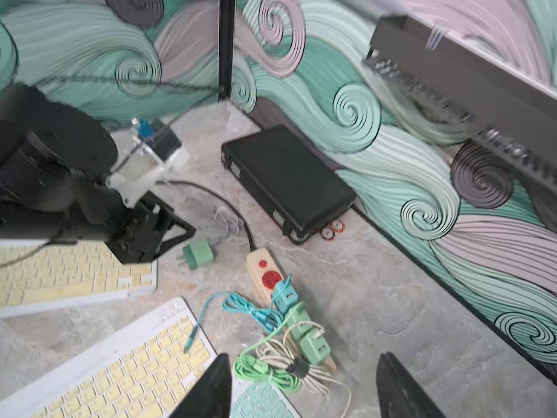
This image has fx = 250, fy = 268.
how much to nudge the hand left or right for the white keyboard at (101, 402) Left: 10.4 inches.
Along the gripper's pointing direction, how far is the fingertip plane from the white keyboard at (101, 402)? Around 5.5 inches.
